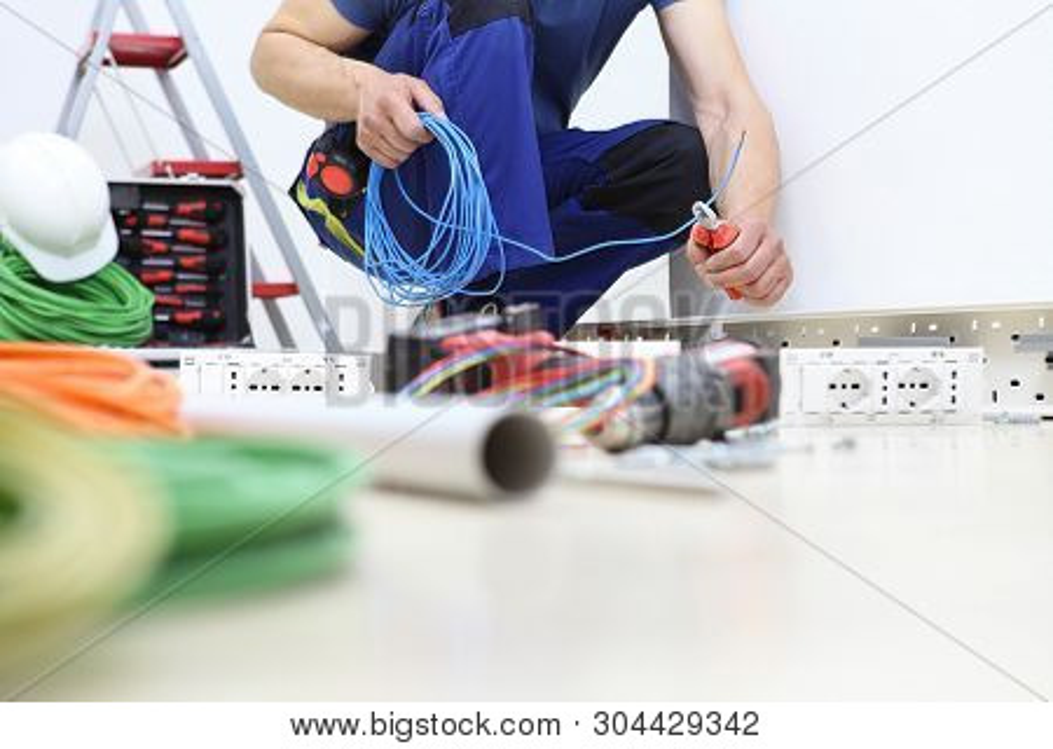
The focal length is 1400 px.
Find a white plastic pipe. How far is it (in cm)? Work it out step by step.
Pixel: (403, 441)
Opposite edges: (183, 408), (553, 464)
Size in pixels = √((553 - 183)² + (464 - 408)²) = 374 px
Real size ≈ 25.6 cm
Depth = focal length · real size / size in pixels = 1400 · 25.6 / 374 = 95.8 cm
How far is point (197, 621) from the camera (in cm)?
88.3
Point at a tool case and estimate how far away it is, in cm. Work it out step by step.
Pixel: (188, 258)
Opposite edges: (155, 179), (223, 345)
Size in pixels = √((223 - 155)² + (345 - 179)²) = 179 px
Real size ≈ 30.3 cm
Depth = focal length · real size / size in pixels = 1400 · 30.3 / 179 = 237.0 cm
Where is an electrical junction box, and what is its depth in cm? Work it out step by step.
Pixel: (881, 387)
Opposite edges: (782, 387), (981, 385)
Size in pixels = √((981 - 782)² + (387 - 385)²) = 199 px
Real size ≈ 22.4 cm
Depth = focal length · real size / size in pixels = 1400 · 22.4 / 199 = 157.6 cm
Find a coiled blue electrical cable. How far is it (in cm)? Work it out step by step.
Pixel: (459, 230)
Opposite edges: (366, 244), (726, 188)
Size in pixels = √((726 - 366)² + (244 - 188)²) = 364 px
Real size ≈ 47.1 cm
Depth = focal length · real size / size in pixels = 1400 · 47.1 / 364 = 181.2 cm
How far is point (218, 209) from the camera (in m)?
2.379
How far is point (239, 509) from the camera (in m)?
0.887
